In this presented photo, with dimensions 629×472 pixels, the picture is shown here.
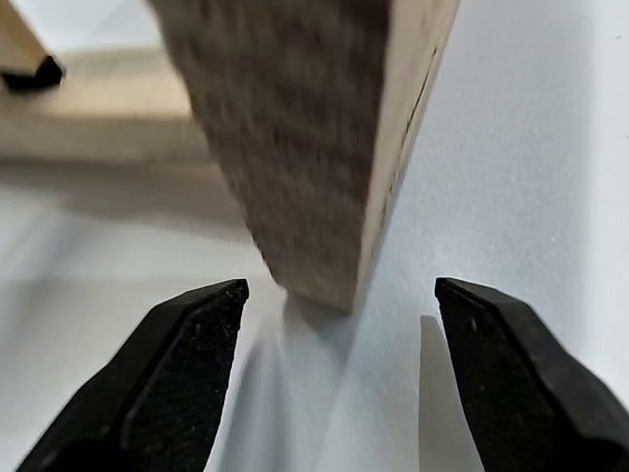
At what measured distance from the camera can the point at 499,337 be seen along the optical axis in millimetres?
62

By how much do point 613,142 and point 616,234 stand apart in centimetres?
3.8

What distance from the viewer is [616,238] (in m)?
0.098

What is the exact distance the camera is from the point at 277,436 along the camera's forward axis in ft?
0.278

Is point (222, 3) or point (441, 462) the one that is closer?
point (222, 3)

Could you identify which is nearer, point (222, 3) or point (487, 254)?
point (222, 3)

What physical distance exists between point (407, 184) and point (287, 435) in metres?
0.089

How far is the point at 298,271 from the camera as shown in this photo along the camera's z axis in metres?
0.091

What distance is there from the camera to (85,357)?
102 millimetres

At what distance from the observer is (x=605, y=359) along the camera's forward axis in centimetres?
8.1

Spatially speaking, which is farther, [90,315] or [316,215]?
[90,315]

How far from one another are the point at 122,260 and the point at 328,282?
74mm

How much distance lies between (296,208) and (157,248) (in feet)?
0.248

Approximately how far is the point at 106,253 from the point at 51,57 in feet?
0.235

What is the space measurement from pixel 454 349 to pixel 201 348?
0.061 meters

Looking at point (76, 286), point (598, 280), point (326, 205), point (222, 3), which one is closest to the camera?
point (222, 3)

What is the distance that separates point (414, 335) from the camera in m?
0.094

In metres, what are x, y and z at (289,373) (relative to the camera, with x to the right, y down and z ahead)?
(-0.007, 0.039, 0.093)

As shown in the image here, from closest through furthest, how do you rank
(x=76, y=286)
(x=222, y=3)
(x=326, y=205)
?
(x=222, y=3)
(x=326, y=205)
(x=76, y=286)

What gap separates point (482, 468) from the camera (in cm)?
7.3

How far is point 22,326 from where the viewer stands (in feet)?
0.362

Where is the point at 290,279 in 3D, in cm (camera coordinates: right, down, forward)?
(-0.7, 1.3, 9.8)

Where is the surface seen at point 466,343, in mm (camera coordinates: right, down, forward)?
(36, 25, 76)
